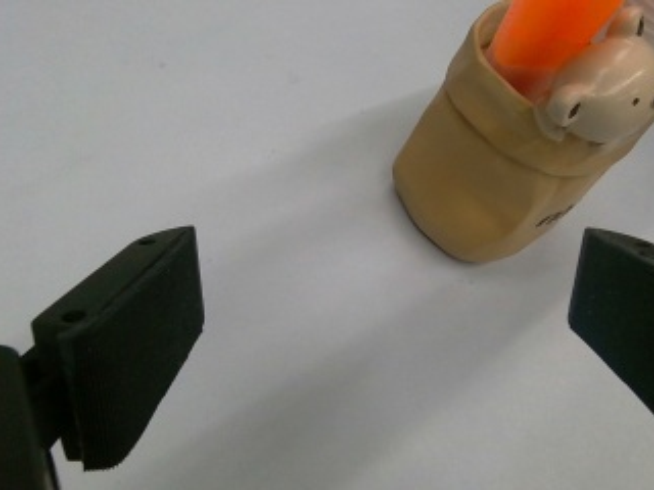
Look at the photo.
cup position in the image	<507, 174>
